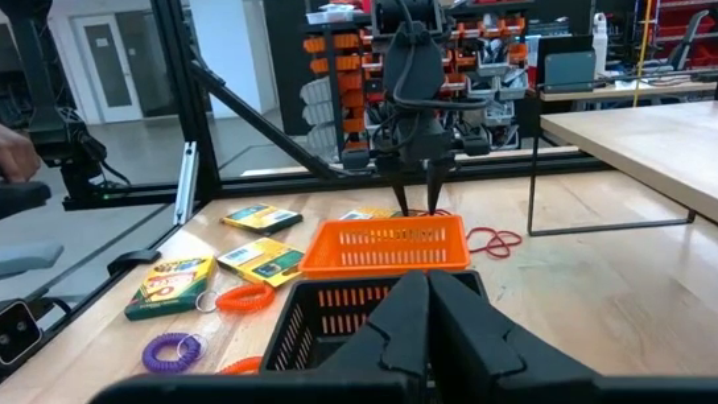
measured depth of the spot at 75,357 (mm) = 393
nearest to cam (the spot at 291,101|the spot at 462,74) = spot at 462,74
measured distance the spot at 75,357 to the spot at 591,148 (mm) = 491
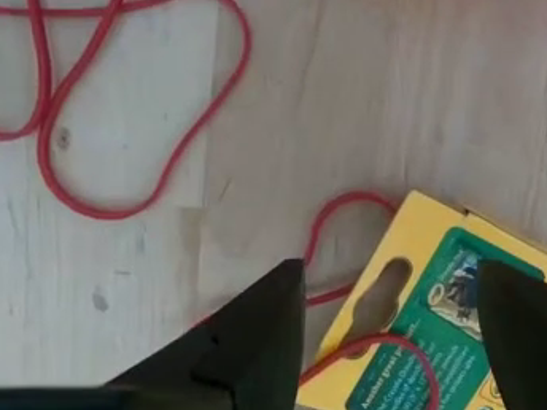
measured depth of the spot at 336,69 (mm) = 136
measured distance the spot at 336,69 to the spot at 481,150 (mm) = 47
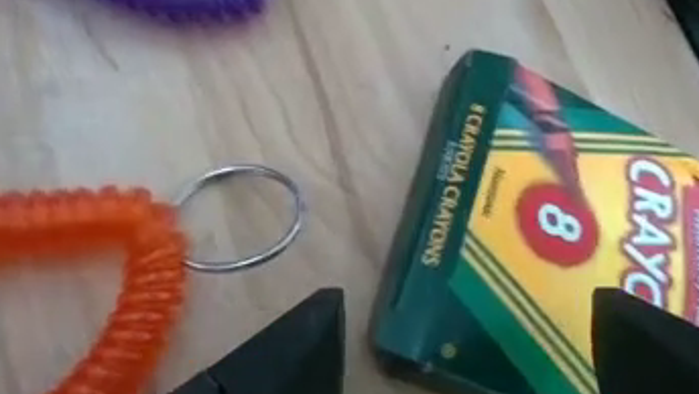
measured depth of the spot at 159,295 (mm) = 107
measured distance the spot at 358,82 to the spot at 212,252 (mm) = 49
